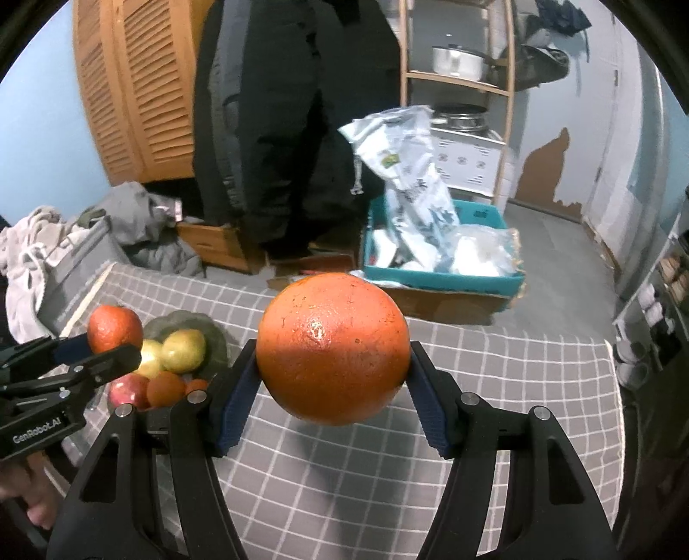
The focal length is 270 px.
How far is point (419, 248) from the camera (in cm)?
53.7
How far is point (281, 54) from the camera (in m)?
0.384
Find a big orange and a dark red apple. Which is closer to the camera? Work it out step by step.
Big orange: at (333, 350), depth ≈ 8.7 cm
Dark red apple: at (130, 387), depth ≈ 27.4 cm
Compare the depths: 8.7 < 27.4
Closer: big orange
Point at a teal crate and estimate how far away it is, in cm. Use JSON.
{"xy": [472, 213], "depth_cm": 63.1}
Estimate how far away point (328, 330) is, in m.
0.090
